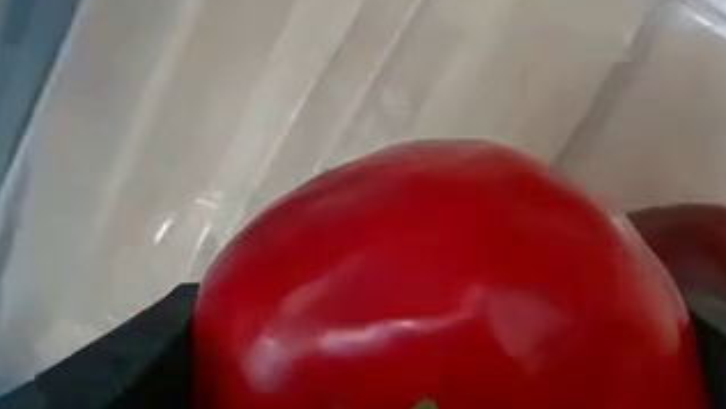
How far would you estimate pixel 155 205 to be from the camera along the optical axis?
229 millimetres

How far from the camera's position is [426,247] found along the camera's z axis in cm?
8.1

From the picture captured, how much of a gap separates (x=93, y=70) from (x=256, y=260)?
156 mm

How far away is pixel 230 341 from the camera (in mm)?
85

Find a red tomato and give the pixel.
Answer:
(449, 352)

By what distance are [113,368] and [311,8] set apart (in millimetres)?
141

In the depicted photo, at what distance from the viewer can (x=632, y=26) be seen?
0.183 m

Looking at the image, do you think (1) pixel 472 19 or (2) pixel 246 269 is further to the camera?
(1) pixel 472 19

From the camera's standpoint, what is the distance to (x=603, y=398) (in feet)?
0.257

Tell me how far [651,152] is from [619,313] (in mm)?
121

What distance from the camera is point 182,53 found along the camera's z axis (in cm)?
21.3

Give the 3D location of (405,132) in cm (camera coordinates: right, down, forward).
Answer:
(1.2, -2.0, 20.4)

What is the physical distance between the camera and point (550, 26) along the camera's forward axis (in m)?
0.187

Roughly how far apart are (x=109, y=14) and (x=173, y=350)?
0.156 m

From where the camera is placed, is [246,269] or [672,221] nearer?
[246,269]

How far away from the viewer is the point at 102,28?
217 millimetres

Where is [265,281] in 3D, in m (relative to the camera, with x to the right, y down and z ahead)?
(-0.011, 0.009, 0.085)
